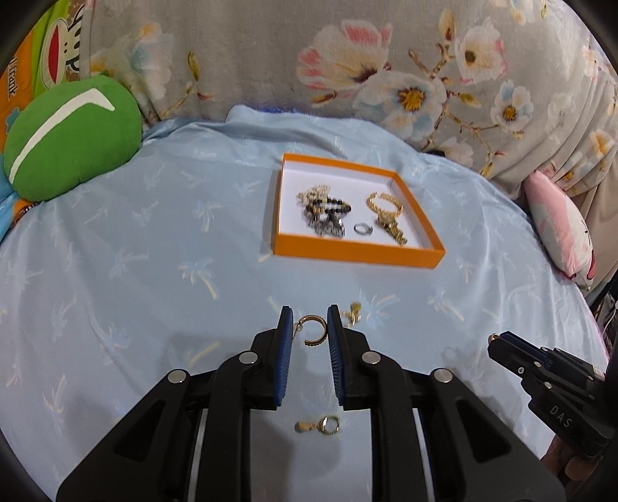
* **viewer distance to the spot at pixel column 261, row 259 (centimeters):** 24.0
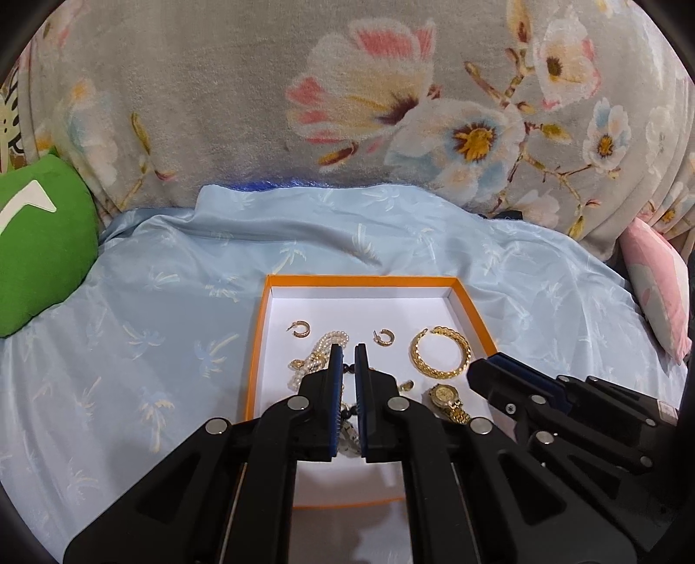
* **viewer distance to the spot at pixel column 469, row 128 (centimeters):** 29.8
